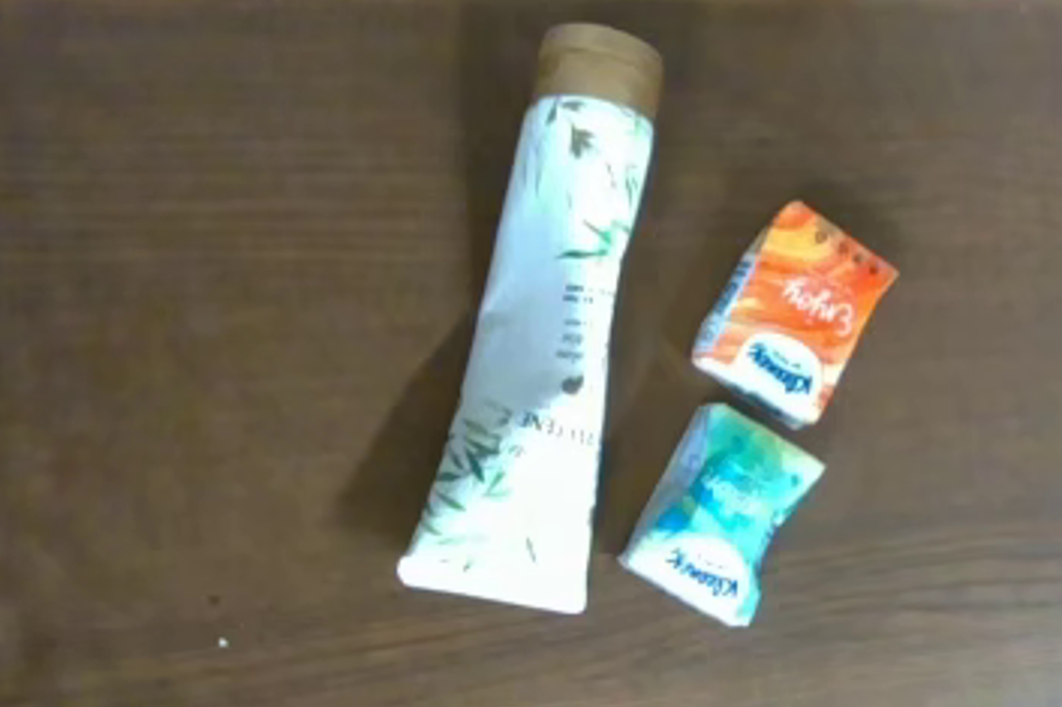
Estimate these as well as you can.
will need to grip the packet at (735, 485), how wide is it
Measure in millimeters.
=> 48
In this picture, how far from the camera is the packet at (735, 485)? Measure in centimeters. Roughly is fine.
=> 36
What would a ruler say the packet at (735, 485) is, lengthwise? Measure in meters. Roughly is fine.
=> 0.07
